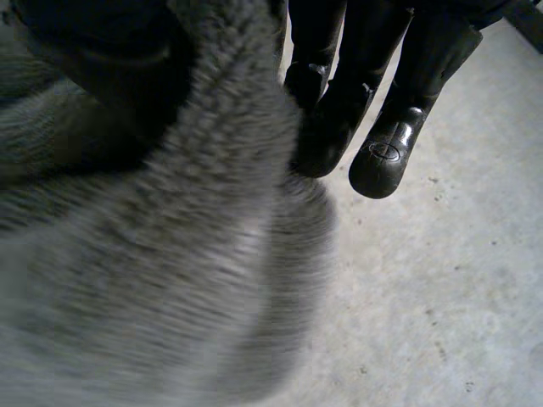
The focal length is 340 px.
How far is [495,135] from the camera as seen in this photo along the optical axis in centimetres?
88.1

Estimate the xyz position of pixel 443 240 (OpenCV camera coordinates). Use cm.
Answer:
(38.7, 8.8, 73.6)

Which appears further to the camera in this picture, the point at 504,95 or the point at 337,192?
the point at 504,95

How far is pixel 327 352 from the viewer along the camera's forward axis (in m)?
0.60

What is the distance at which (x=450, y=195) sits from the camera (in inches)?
30.80

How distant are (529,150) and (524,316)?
44.9 centimetres

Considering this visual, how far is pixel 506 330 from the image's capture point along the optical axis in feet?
2.25

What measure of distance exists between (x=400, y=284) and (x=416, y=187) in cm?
23.3

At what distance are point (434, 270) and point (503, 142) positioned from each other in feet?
1.44

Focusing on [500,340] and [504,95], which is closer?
[500,340]

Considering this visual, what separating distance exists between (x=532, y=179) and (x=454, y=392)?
57.6 cm

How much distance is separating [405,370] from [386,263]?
202 millimetres

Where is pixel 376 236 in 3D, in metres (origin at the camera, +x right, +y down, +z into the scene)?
(0.229, 0.075, 0.709)

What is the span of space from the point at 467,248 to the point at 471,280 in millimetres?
72

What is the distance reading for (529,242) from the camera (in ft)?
2.55

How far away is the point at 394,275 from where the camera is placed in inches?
26.98

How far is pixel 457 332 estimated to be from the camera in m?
0.67

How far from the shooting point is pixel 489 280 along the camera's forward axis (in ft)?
2.37

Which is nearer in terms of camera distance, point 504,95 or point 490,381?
point 490,381

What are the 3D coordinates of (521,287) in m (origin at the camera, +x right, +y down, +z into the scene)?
(0.558, 0.192, 0.729)

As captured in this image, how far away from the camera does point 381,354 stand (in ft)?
2.04
